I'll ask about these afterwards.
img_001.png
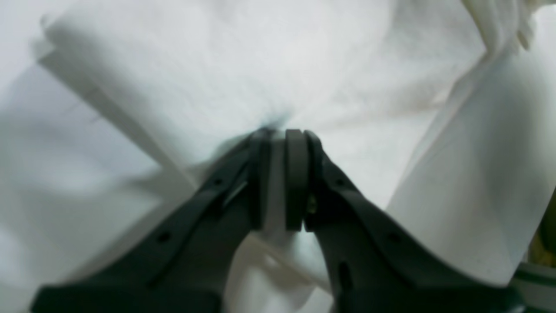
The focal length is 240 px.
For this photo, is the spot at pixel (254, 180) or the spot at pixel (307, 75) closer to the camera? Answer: The spot at pixel (254, 180).
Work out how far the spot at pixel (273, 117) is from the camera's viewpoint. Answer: 116mm.
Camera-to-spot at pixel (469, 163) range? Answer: 155mm.
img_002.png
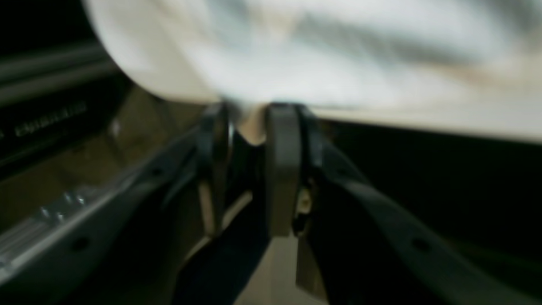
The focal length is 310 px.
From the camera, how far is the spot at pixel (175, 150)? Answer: 92mm.
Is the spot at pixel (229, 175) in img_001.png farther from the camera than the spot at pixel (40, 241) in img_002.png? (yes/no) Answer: No.
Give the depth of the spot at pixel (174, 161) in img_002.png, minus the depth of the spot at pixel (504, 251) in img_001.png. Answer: -76mm.
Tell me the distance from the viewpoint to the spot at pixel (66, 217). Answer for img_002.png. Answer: 343mm.
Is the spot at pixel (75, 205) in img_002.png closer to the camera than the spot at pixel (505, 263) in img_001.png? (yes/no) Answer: No.
